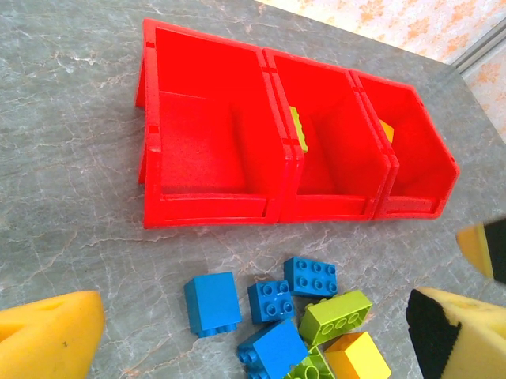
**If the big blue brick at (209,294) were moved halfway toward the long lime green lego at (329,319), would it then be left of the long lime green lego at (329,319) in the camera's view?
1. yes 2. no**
1

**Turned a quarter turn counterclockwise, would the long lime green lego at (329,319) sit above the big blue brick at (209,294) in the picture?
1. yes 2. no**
1

